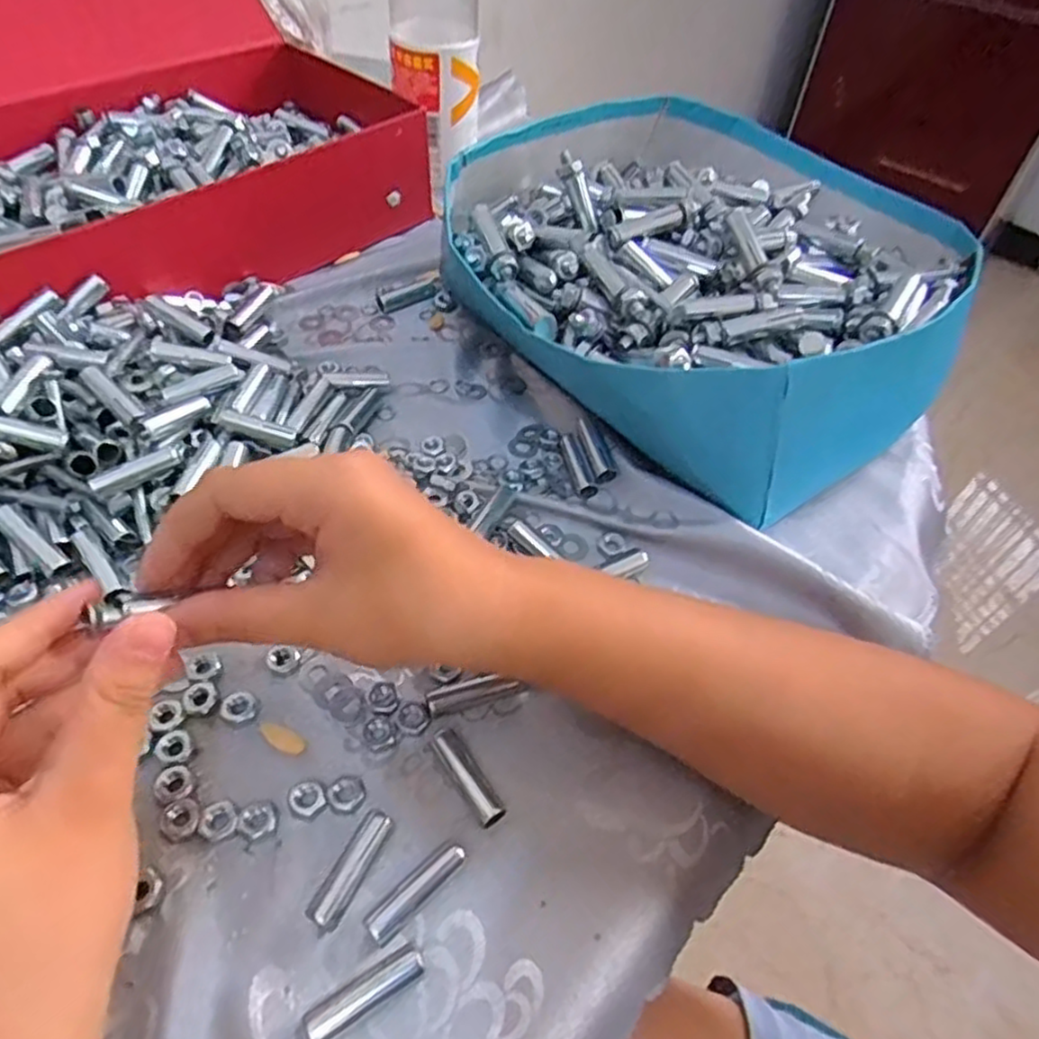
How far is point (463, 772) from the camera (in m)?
0.267
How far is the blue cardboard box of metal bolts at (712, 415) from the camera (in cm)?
42.6
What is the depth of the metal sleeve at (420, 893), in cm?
24.5
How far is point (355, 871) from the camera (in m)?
0.244
